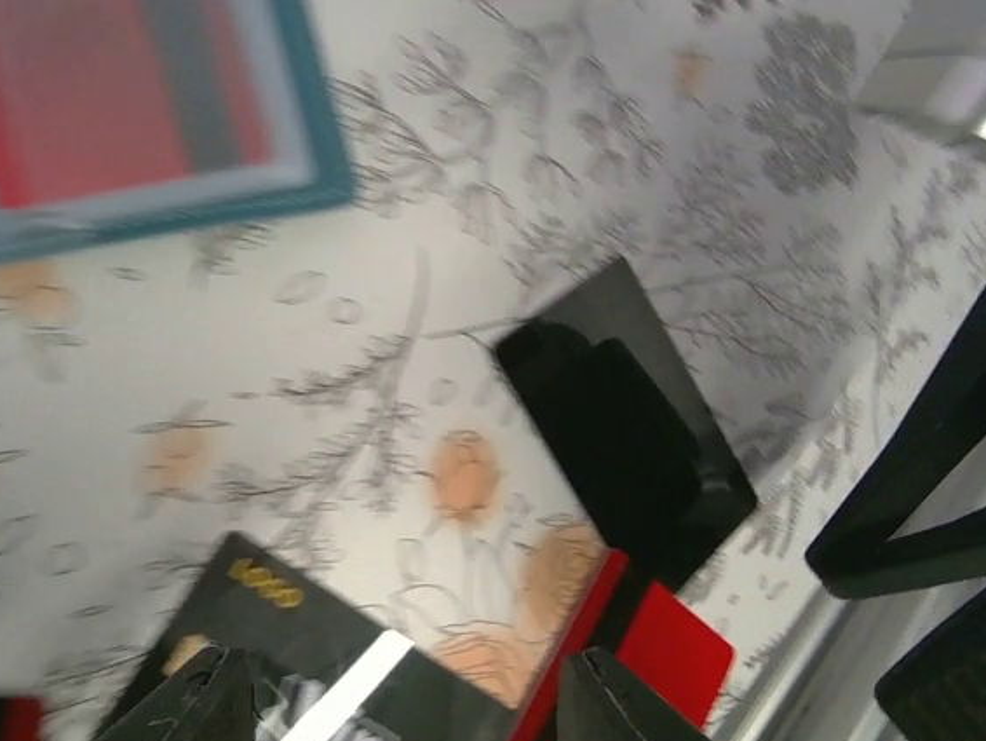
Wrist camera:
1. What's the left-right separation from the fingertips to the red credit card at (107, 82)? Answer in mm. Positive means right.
-61
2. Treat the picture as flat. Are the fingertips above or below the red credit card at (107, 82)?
below
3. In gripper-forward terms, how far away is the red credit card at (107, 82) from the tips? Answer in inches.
4
